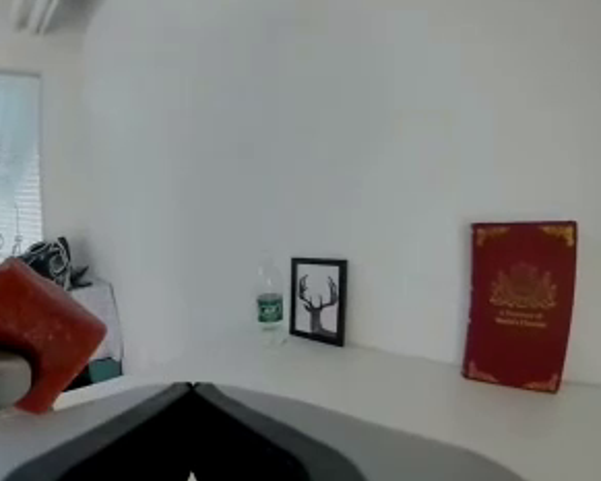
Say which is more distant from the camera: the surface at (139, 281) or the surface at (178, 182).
the surface at (139, 281)
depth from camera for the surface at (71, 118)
179 centimetres
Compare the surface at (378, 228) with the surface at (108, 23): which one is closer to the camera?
the surface at (378, 228)
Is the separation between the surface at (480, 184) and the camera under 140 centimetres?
yep
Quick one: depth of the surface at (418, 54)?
59 centimetres
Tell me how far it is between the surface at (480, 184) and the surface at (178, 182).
95 centimetres
